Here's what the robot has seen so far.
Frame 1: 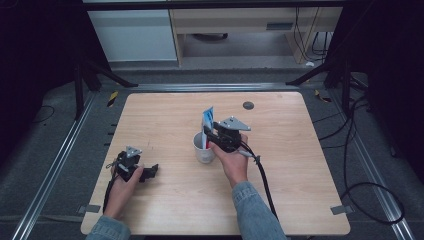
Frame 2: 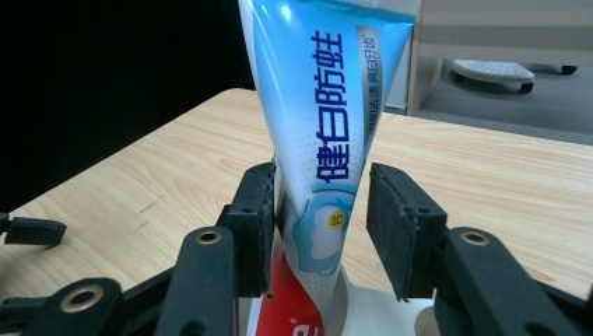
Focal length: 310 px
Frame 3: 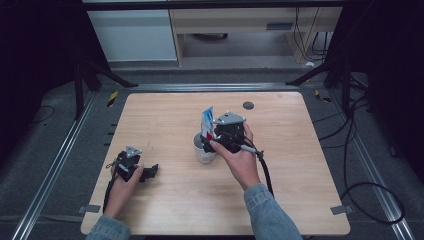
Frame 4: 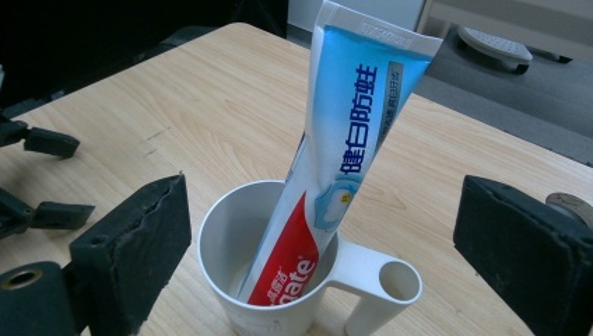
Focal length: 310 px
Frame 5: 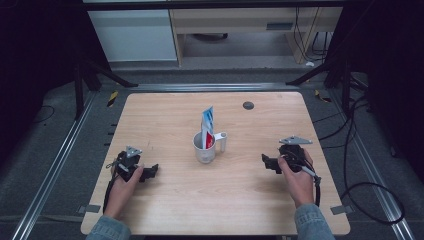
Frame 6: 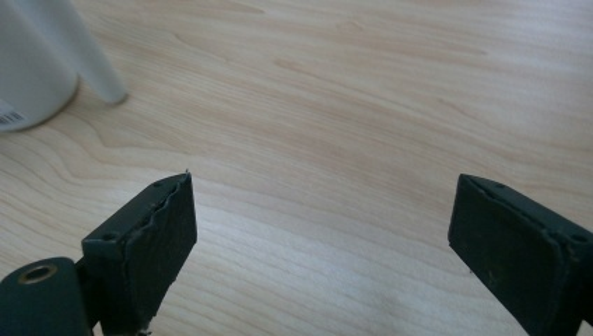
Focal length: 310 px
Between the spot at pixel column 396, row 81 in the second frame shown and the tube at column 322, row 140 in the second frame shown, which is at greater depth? I think the spot at pixel column 396, row 81 in the second frame shown.
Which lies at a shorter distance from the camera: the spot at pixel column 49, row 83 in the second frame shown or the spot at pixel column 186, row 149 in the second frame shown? The closer one is the spot at pixel column 186, row 149 in the second frame shown.
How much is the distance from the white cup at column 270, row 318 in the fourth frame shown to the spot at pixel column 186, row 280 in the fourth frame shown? 120 mm or so.
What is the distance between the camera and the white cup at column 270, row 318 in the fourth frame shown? The camera is 147 mm from the white cup at column 270, row 318 in the fourth frame shown.
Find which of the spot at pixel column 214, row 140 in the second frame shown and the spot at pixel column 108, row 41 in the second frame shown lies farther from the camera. the spot at pixel column 108, row 41 in the second frame shown
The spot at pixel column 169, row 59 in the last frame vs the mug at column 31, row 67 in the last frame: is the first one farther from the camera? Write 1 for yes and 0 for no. 1
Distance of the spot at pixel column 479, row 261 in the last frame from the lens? Its depth is about 82 mm.
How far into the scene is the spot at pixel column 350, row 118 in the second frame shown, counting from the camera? I'd estimate 76 mm.
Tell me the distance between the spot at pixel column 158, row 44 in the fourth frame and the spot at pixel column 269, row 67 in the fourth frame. Roughly 1342 mm.
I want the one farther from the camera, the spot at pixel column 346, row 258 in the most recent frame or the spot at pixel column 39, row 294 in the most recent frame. The spot at pixel column 346, row 258 in the most recent frame is farther.
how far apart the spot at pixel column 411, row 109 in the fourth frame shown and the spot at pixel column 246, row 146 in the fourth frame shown It's about 221 mm.
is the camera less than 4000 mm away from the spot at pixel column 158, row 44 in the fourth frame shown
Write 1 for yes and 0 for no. 1
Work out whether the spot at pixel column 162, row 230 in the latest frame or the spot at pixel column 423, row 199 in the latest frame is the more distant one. I think the spot at pixel column 423, row 199 in the latest frame.
